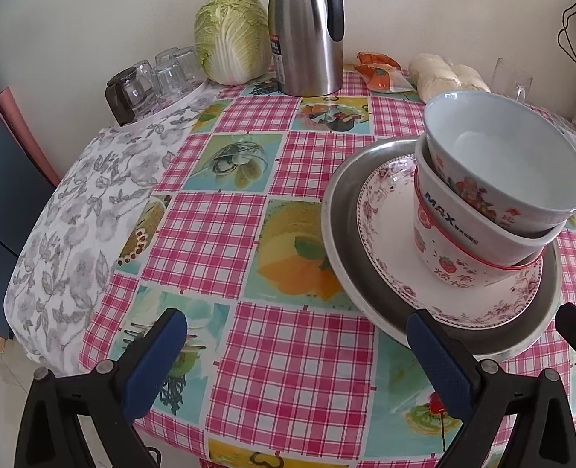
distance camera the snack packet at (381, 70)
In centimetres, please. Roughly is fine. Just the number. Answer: 38
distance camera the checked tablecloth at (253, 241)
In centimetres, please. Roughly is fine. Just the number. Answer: 27
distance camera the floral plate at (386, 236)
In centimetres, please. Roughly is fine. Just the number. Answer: 21
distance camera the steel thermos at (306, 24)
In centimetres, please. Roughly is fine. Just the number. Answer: 31
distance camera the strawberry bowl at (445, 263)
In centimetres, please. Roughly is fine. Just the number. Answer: 15
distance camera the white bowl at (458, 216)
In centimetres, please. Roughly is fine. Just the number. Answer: 12
